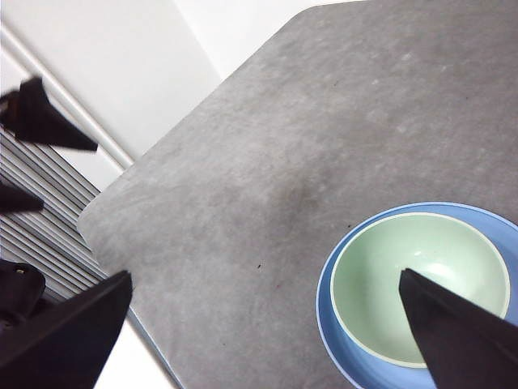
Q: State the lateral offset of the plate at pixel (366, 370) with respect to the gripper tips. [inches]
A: 3.4 inches to the right
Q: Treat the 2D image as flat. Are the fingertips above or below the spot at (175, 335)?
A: above
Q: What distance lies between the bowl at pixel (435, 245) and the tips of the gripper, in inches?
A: 10.5 inches
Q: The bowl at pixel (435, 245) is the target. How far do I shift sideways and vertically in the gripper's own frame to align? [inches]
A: 6.2 inches to the right and 3.7 inches down
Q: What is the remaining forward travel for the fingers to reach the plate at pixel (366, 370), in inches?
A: 5.3 inches
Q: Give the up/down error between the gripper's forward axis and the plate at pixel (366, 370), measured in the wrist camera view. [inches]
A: 7.2 inches down
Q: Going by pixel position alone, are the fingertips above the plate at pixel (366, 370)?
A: yes
